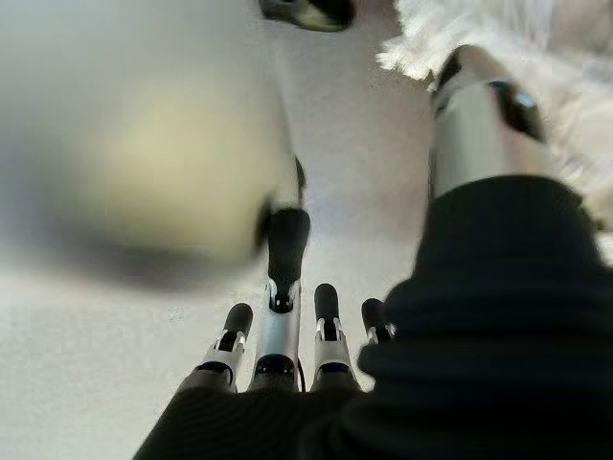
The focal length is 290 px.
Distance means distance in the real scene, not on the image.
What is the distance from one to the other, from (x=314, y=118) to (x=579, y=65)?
0.372 meters

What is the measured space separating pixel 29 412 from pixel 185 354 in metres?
0.285

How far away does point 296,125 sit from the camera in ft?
1.804

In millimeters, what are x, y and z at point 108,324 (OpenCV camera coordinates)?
(-336, 157, 512)

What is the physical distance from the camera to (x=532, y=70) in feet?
0.966

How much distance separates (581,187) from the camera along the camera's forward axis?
26.9 centimetres

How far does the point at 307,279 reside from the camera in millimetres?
550

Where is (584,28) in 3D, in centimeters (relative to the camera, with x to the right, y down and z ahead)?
(25.8, -18.8, 26.5)

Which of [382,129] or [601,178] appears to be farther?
[382,129]

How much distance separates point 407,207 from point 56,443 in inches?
29.16

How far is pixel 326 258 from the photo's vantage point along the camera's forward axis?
1.810 feet

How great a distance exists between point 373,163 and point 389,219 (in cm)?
11.0

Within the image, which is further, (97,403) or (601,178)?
(97,403)

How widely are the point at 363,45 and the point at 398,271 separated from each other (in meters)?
0.428

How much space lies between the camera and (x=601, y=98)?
255 millimetres

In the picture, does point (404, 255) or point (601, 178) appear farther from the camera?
point (404, 255)

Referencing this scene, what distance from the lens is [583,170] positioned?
26.5cm

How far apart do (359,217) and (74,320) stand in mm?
533

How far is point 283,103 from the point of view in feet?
1.803

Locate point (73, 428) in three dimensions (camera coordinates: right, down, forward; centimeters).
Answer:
(-39.3, 33.5, 50.3)

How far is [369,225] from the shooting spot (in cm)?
55.4
